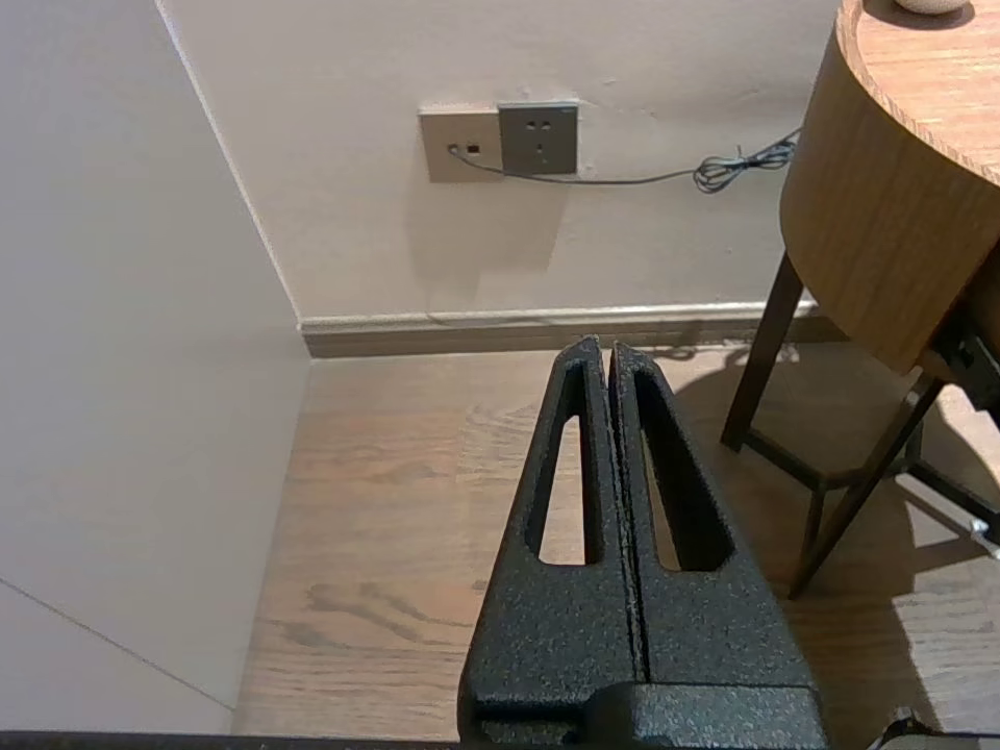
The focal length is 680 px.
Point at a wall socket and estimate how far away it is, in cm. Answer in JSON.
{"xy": [519, 136], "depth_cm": 75.7}
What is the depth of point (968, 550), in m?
0.839
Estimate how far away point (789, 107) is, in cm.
74.8
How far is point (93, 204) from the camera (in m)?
0.520
